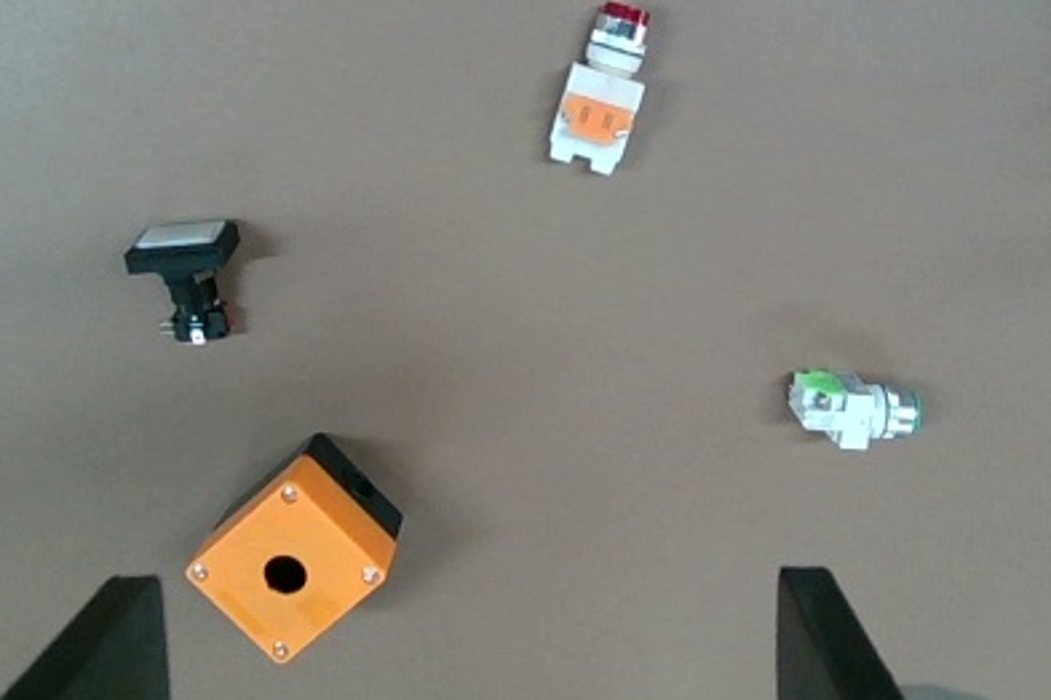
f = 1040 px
### How far does the camera sit from the orange box seen at (x=306, y=546)? Give it in inches. Return JSON.
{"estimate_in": 20.1}

### More than 1.8 inches wide: is that true of the orange box seen at (x=306, y=546)? Return JSON.
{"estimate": true}

